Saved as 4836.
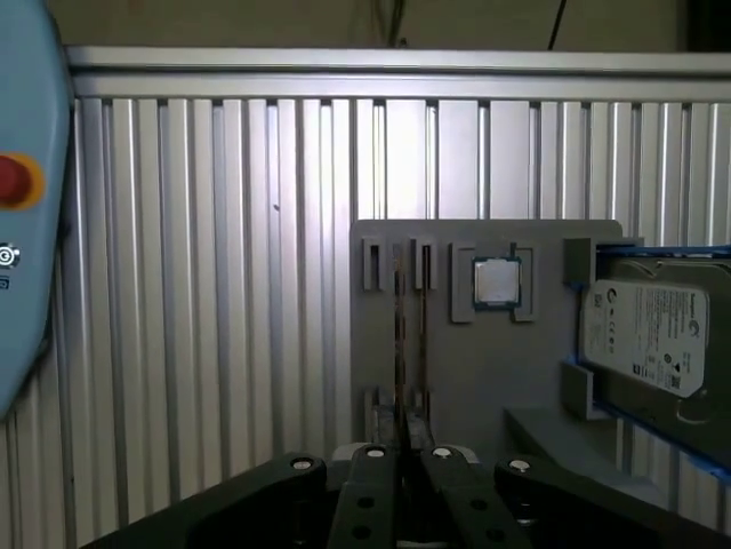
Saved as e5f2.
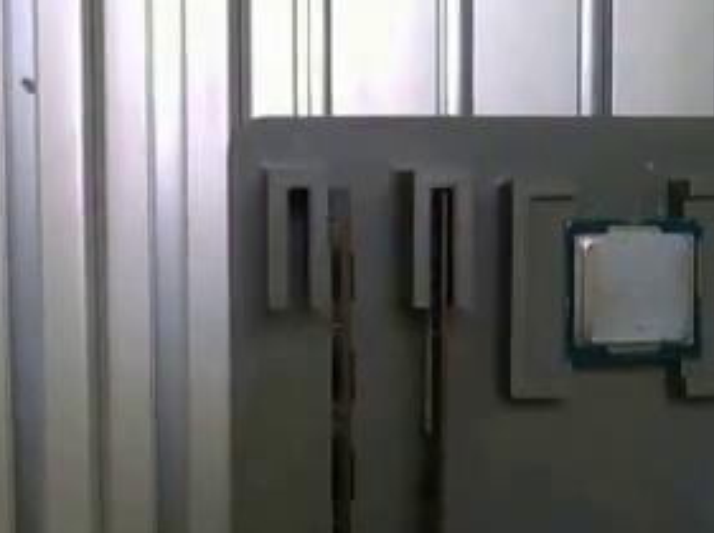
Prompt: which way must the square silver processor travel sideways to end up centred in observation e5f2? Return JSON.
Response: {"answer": "left"}

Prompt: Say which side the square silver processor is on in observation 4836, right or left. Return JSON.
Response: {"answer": "right"}

